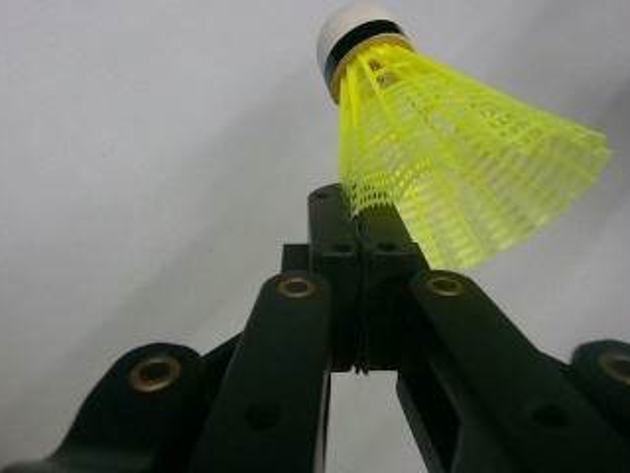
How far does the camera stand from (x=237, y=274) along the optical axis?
19.2 cm

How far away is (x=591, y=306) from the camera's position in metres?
0.211

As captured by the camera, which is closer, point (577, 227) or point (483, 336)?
point (483, 336)

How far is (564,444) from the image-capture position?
1.86 inches

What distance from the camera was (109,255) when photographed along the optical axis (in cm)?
18.7

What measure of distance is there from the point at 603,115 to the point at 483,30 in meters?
0.084

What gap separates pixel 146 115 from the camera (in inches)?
8.13

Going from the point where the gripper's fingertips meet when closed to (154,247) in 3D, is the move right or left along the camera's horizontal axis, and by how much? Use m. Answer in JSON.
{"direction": "left", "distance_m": 0.076}

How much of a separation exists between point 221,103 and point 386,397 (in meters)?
0.160

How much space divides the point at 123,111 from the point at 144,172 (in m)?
0.034

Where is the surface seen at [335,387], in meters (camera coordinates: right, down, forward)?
(0.009, 0.065, 0.185)

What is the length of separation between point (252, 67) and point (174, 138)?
56 mm

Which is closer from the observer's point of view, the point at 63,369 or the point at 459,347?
the point at 459,347

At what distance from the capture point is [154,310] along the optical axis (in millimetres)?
184

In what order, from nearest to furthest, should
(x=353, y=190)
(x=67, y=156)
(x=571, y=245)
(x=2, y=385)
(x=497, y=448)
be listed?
(x=497, y=448), (x=353, y=190), (x=2, y=385), (x=67, y=156), (x=571, y=245)

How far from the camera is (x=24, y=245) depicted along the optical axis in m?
0.184

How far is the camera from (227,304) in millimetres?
188

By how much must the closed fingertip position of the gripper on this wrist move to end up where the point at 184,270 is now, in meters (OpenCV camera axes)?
(-0.063, 0.020, 0.082)

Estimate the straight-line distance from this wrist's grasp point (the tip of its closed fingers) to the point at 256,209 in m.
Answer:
0.099

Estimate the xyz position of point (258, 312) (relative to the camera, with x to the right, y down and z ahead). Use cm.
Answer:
(-1.0, 1.3, 7.3)

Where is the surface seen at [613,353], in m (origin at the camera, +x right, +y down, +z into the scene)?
(0.045, 0.018, 0.063)

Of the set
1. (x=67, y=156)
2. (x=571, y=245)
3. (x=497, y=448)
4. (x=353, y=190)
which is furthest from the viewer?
(x=571, y=245)

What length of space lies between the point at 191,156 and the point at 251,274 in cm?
6.4

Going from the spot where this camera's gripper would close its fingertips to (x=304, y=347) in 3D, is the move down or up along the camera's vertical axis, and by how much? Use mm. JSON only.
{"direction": "down", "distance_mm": 21}

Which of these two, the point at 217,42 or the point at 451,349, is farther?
the point at 217,42

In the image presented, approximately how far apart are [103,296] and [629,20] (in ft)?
1.100

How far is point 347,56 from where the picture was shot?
13.0cm
